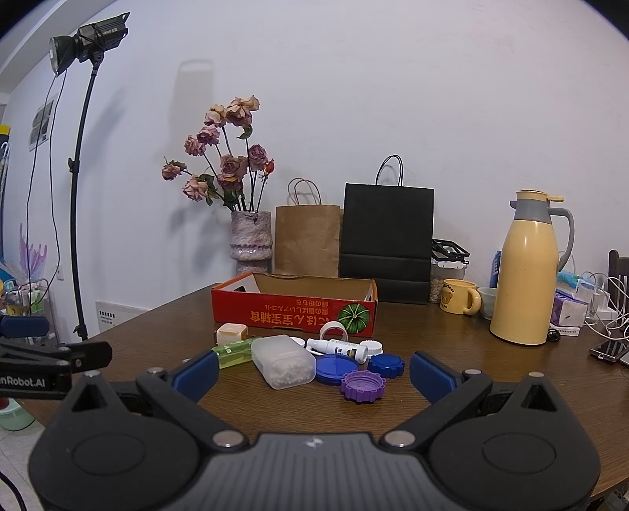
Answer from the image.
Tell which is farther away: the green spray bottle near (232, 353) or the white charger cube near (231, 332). the white charger cube
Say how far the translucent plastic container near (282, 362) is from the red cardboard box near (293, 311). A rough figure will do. about 202 mm
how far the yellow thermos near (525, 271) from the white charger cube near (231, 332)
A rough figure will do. about 551 mm
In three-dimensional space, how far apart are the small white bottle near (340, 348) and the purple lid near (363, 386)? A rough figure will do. about 111 mm
